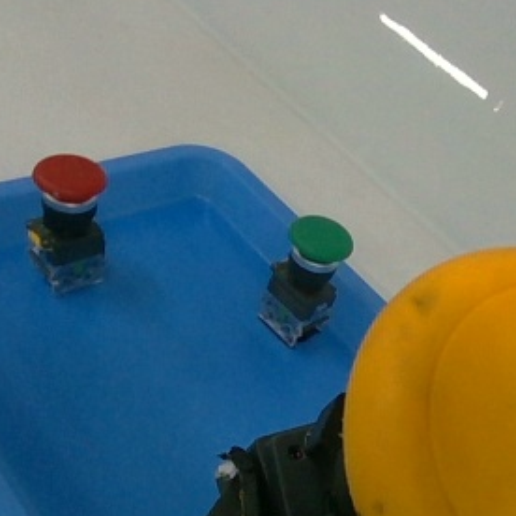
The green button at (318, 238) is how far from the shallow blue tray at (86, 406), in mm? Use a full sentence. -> The actual distance between the shallow blue tray at (86, 406) and the green button at (318, 238) is close to 155 millimetres.
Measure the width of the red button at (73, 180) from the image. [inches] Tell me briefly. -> The red button at (73, 180) is roughly 1.5 inches across.
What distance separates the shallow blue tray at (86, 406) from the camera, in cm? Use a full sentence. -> Relative to the camera, the shallow blue tray at (86, 406) sits at a depth of 38.6 centimetres.
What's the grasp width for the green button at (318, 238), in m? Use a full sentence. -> The real width of the green button at (318, 238) is roughly 0.036 metres.
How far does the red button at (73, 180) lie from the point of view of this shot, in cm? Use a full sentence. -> Seen from the camera, the red button at (73, 180) lies at a depth of 39.4 centimetres.
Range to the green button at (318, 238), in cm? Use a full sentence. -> Looking through the camera, the green button at (318, 238) is about 42.2 centimetres away.
